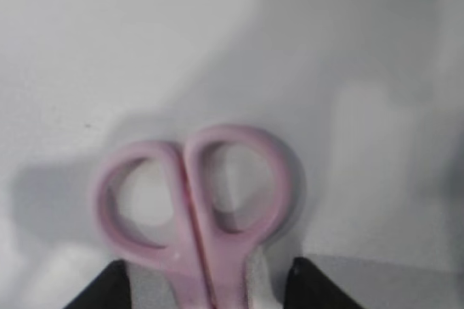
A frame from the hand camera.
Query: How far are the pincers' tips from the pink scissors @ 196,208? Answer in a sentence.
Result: Right now, the pink scissors @ 196,208 is 0.8 inches from the gripper tips.
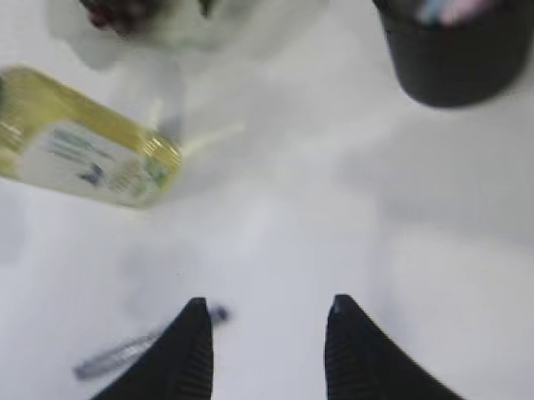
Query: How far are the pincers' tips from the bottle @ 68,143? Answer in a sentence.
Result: Right now, the bottle @ 68,143 is 7.9 inches from the gripper tips.
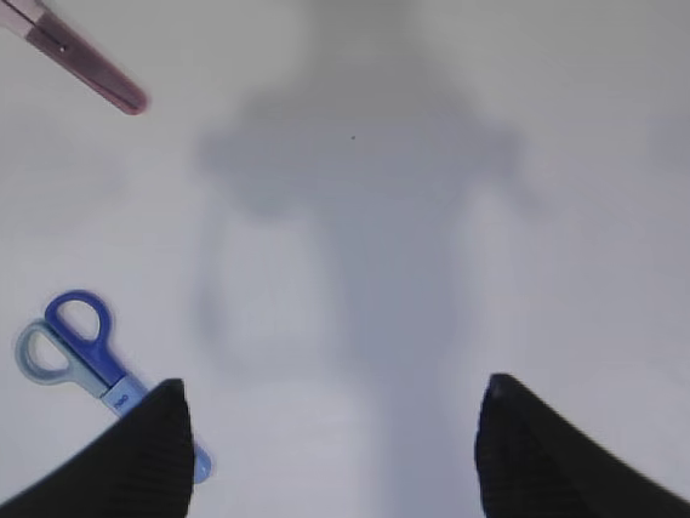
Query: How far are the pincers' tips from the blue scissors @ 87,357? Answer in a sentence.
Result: Right now, the blue scissors @ 87,357 is 9.1 inches from the gripper tips.
